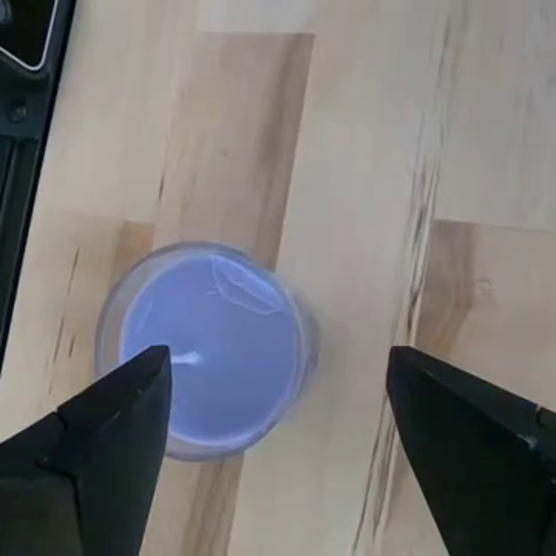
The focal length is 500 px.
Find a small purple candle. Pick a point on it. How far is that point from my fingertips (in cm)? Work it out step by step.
Where the fingertips would meet: pixel (289, 364), depth: about 10.9 cm
Small purple candle: pixel (198, 303), depth: about 12.8 cm
Ahead = object depth - fingertip depth = 12.8 - 10.9 = 1.9 cm
Right of the fingertips: about -2.1 cm
Down from the fingertips: about -1.2 cm
Total distance = sqrt(ahead^2 + right^2 + down^2) = sqrt(1.9^2 + (-2.1)^2 + (-1.2)^2) = 3.1 cm
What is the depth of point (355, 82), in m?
0.158
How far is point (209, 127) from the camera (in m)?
0.170
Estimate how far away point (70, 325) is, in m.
0.178
